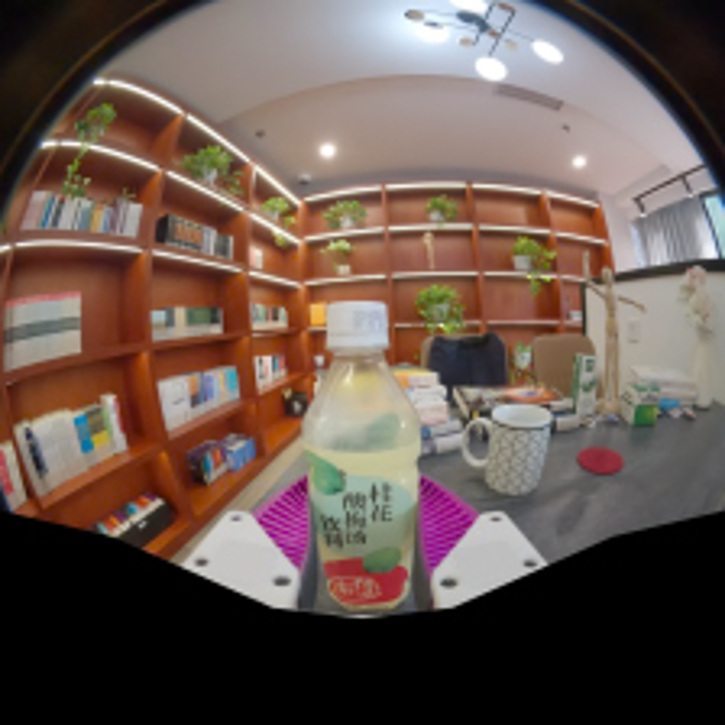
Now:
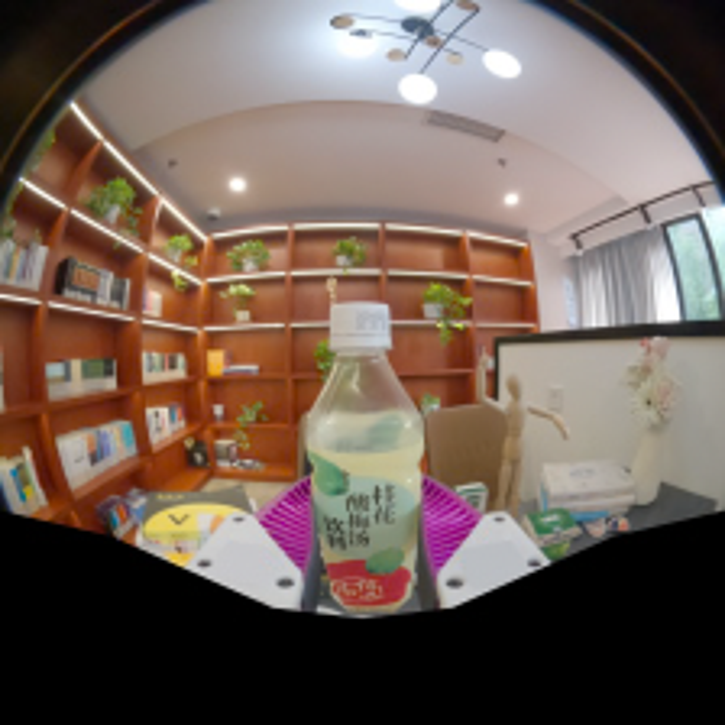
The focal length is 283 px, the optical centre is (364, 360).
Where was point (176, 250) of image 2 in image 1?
[273, 211]
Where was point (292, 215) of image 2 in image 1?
[383, 177]
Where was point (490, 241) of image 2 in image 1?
[566, 200]
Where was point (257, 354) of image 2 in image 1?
hidden
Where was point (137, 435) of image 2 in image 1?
[241, 380]
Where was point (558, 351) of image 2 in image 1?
[632, 288]
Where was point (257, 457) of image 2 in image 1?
hidden
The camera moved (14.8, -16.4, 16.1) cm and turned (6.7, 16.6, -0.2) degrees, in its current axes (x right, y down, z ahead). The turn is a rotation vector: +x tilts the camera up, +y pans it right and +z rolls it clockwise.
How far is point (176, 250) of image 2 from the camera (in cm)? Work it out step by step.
Match in image 1: (273, 211)
Lens distortion: too large to triangulate
Depth ≈ 172.0 cm
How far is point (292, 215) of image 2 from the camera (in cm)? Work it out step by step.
Match in image 1: (383, 177)
Lens distortion: too large to triangulate
Depth ≈ 228.0 cm
